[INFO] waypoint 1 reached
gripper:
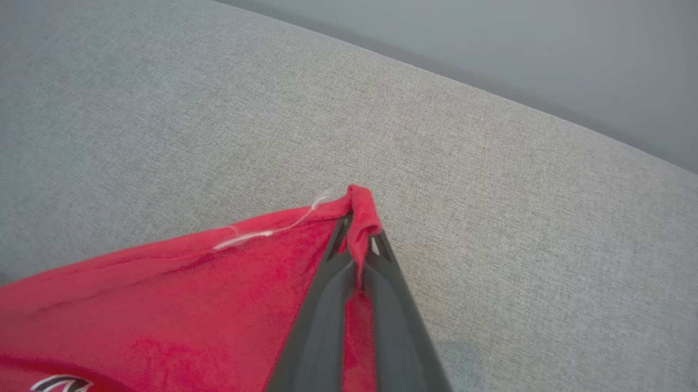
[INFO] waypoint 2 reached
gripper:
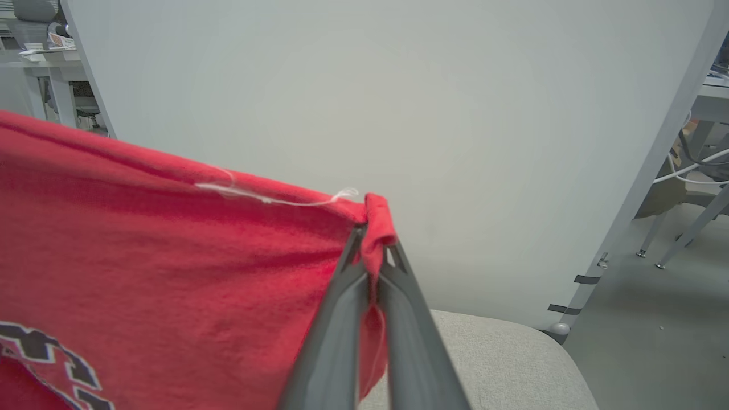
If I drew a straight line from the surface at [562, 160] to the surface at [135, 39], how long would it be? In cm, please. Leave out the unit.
88.0
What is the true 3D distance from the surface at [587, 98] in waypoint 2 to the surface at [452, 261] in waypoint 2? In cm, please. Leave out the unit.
38.7
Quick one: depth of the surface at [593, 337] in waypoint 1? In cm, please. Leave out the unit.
17.1
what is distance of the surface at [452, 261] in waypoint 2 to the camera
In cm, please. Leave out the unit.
62.9
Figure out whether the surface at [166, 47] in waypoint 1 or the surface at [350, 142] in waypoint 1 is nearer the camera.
surface at [350, 142] in waypoint 1
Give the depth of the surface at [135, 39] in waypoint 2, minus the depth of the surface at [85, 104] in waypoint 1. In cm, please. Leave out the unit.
34.5
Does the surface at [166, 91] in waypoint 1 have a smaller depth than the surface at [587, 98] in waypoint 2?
yep
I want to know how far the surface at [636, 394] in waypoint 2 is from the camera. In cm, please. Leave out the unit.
77.1
